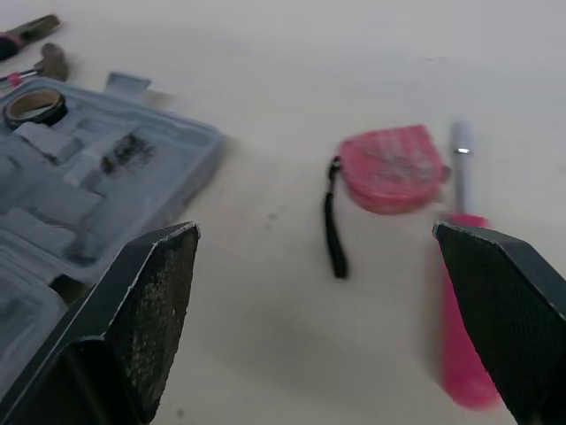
Using depth, how far is point (142, 251) from point (322, 270)?
About 12.8 cm
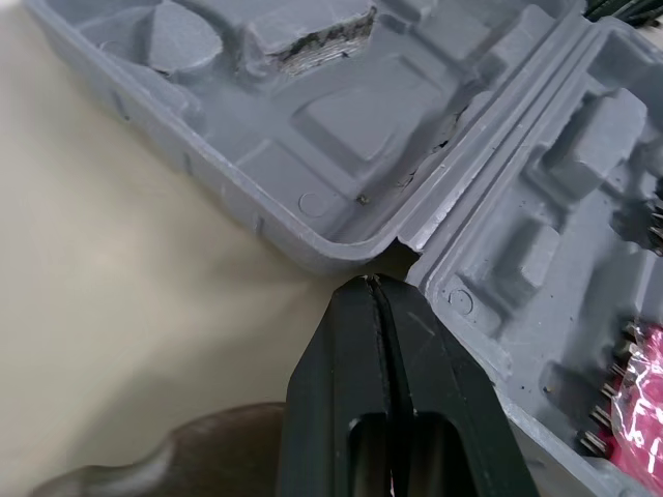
Using depth, how far is point (168, 243) from point (489, 29)?
About 15.6 cm
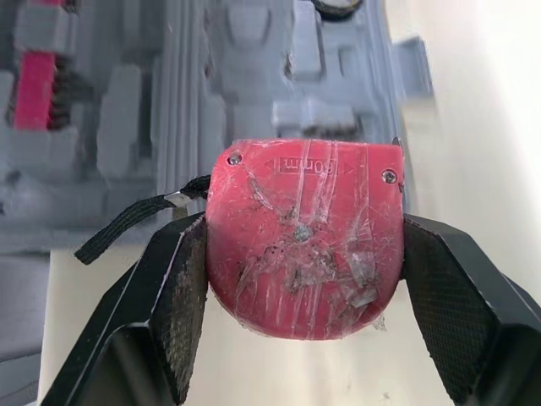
Using depth, how far is point (115, 25) from point (272, 273)?
About 20.4 cm
